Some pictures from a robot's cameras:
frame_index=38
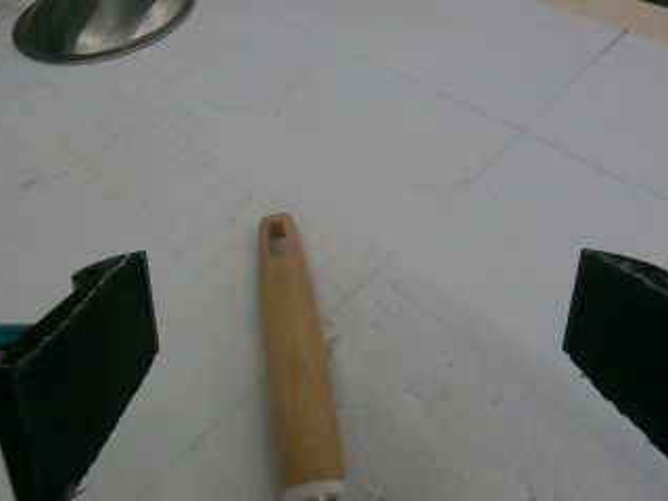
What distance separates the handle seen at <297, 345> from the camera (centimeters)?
16.3 centimeters
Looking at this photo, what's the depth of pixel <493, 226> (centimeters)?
21.0 centimeters
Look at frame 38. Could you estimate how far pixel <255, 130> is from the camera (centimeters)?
25.9 centimeters
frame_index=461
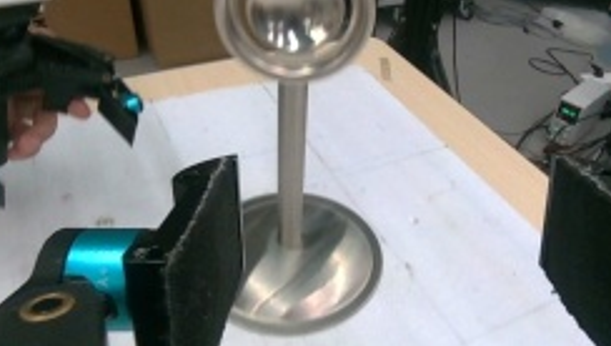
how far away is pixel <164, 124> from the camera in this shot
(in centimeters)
57.7 centimeters
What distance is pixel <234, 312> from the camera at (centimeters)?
38.7 centimeters
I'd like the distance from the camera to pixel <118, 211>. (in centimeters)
47.3 centimeters
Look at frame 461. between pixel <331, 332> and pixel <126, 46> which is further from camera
Pixel <126, 46>
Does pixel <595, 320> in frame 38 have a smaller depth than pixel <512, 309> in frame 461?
Yes
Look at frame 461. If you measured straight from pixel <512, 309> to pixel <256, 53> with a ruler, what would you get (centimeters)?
26.3 centimeters
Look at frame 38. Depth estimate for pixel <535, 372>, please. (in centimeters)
17.0 centimeters
